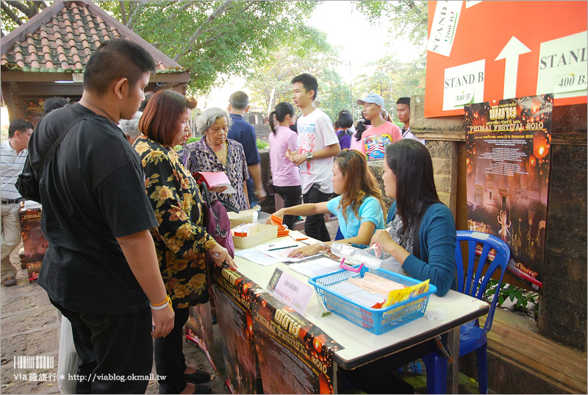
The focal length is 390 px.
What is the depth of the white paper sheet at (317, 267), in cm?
209.0
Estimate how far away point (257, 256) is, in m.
2.352
